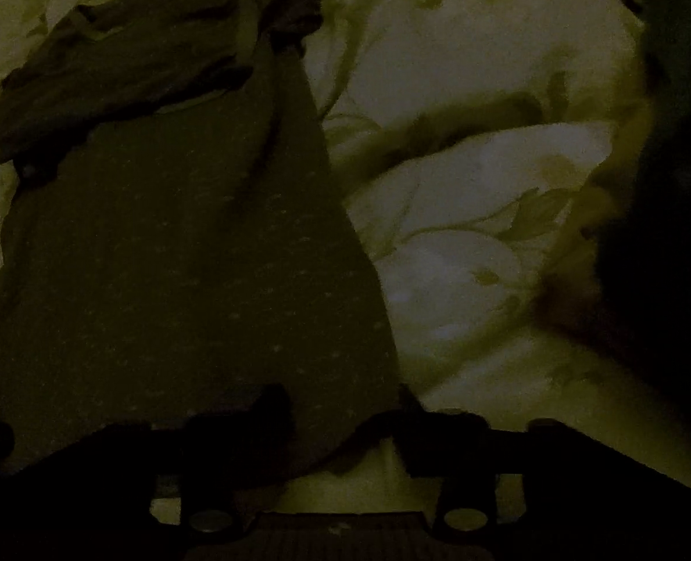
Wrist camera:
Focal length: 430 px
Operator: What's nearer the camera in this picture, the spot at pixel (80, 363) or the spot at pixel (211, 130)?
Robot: The spot at pixel (80, 363).
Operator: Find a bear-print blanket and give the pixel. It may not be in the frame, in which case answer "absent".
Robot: absent
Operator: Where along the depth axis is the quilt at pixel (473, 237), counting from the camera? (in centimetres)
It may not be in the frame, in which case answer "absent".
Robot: Roughly 17.1cm.
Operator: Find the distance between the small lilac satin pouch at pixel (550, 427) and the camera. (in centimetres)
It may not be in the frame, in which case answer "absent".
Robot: absent
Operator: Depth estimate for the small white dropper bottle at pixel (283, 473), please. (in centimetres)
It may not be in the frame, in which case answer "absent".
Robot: absent
